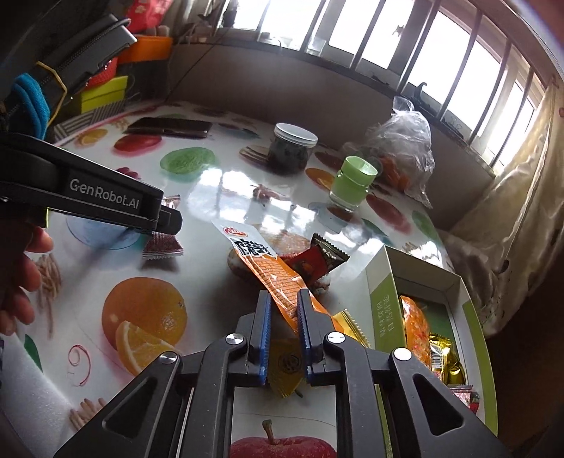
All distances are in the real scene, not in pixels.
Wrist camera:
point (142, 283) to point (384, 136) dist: 0.474 m
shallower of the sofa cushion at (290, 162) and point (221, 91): sofa cushion not found
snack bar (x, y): (162, 247)
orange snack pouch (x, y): (268, 271)
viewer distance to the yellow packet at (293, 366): 0.107 m
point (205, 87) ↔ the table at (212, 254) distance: 0.557 m
